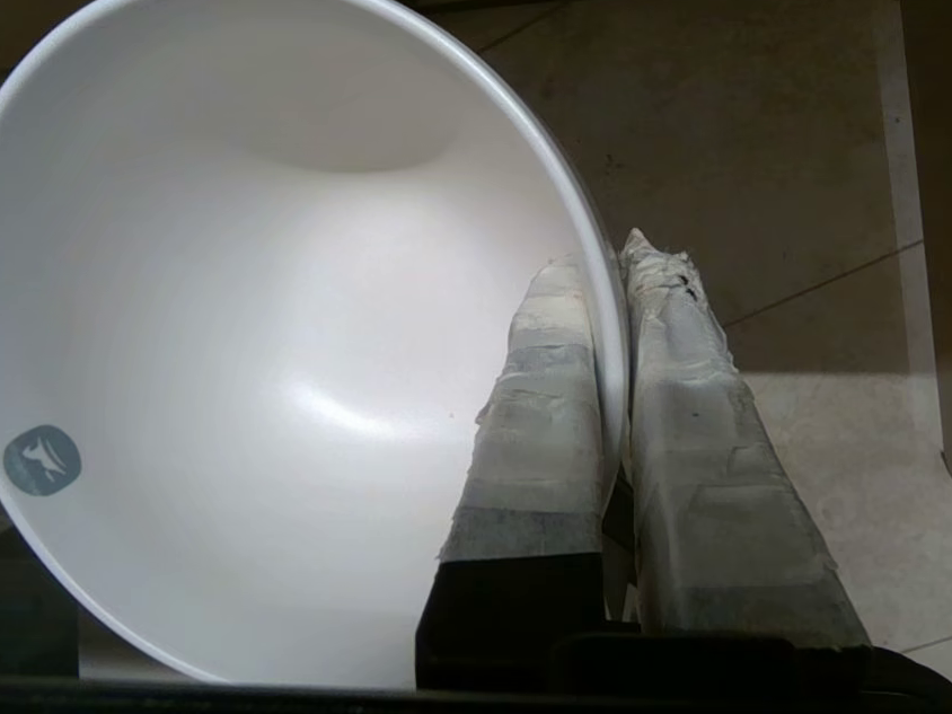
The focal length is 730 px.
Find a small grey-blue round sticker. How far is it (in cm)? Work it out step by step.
Location: (52, 456)
Edges: (27, 431), (57, 491)
Apparent size = sqrt((57 - 27)**2 + (491 - 431)**2) = 67 px
Physical size ~ 1.2 cm
Depth = focal length * physical size / apparent size = 730 * 1.2 / 67 = 13.1 cm
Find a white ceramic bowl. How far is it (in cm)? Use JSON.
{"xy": [267, 208], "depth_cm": 15.7}
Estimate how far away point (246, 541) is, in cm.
15.0
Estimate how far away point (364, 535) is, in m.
0.156
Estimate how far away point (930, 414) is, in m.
0.632
